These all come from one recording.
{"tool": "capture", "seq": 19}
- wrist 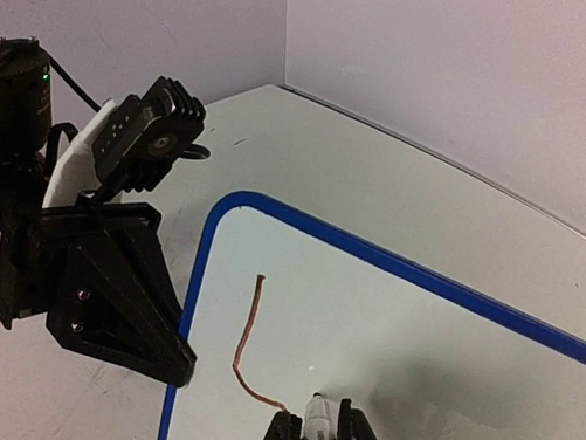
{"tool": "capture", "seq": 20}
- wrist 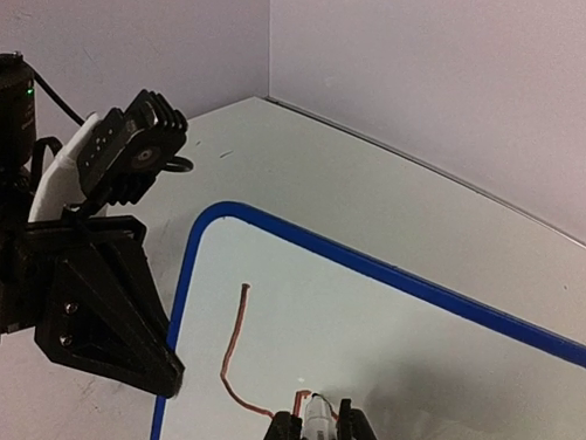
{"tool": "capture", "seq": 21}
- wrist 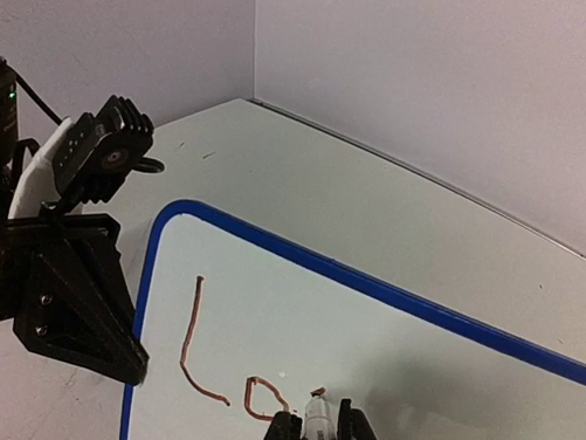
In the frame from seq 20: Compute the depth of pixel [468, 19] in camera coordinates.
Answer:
18.5 inches.
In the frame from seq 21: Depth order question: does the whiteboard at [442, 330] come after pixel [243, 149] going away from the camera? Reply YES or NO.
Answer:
NO.
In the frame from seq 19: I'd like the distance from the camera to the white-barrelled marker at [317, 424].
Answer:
3.6 inches.
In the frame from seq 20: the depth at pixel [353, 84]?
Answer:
26.4 inches.
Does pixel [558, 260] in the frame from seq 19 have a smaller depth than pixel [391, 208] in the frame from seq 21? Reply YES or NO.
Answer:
YES.
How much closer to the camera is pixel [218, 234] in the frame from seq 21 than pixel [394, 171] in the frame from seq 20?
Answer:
16.4 inches.
